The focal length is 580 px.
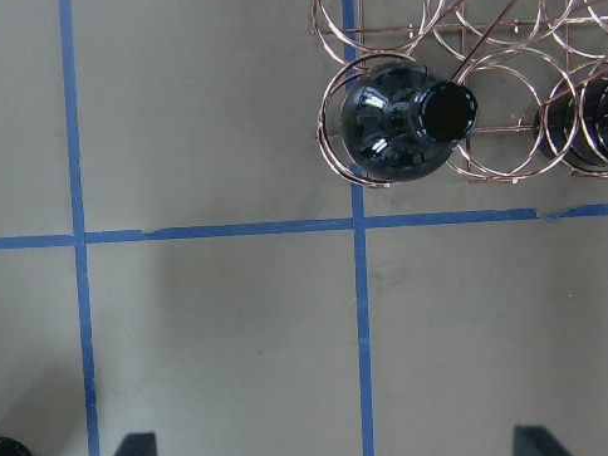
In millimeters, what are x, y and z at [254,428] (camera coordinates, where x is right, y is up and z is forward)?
(-44, -178, 517)

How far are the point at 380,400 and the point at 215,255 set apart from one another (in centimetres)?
19.3

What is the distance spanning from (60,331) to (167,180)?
164 millimetres

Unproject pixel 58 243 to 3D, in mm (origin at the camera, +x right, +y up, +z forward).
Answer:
(-216, -13, 507)

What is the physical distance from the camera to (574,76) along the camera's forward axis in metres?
0.500

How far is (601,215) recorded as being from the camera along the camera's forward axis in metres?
0.510

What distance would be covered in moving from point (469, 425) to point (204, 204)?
0.303 metres

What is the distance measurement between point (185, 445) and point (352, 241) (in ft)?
0.768

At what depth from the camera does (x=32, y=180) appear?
1.653 ft

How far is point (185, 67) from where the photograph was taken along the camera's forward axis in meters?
0.499

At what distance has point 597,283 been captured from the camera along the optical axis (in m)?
0.513

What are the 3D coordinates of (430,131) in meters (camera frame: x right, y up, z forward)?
(0.054, 0.041, 0.251)

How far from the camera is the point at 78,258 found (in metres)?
0.508

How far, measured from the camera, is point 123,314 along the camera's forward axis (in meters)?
0.511

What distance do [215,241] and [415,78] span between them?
244mm

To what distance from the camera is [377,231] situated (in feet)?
1.669

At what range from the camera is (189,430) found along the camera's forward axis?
51.7 cm

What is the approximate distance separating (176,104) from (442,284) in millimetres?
278
